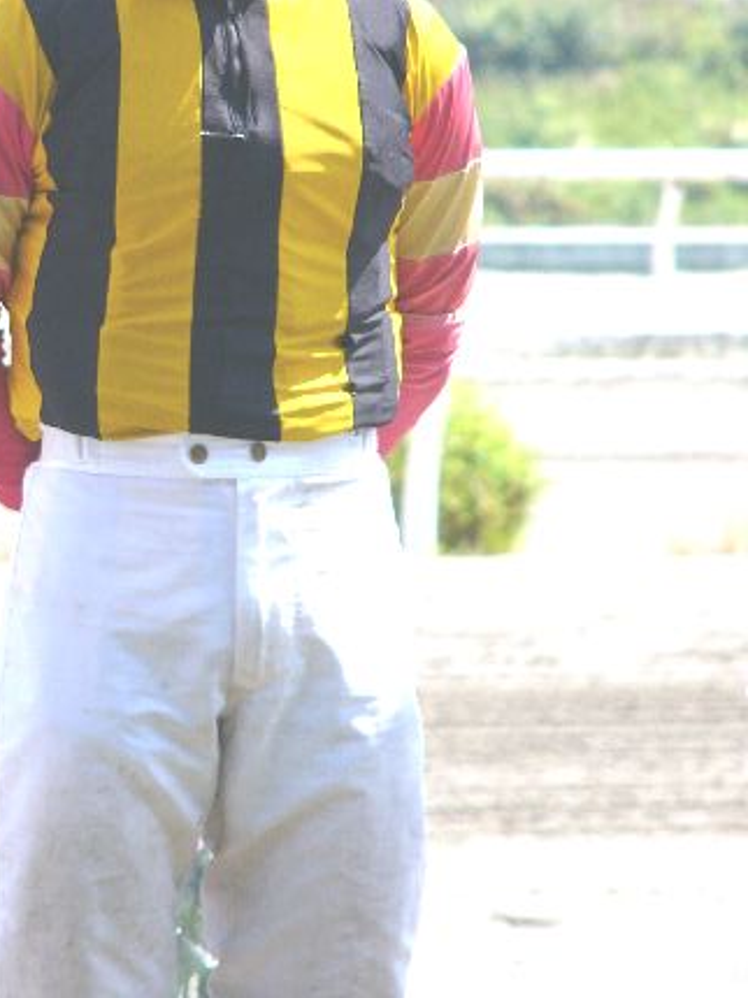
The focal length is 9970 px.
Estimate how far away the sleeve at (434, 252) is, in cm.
768.0
